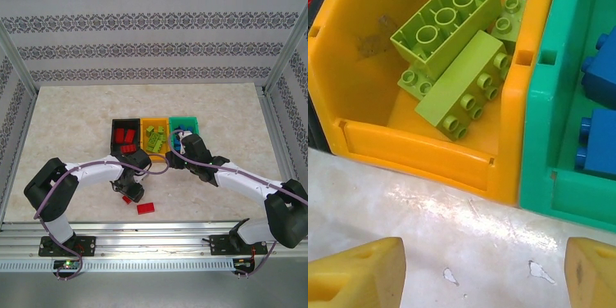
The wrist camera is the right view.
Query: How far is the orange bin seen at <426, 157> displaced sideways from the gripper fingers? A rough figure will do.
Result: left 3cm
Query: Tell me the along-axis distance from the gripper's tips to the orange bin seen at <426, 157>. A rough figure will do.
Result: roughly 8cm
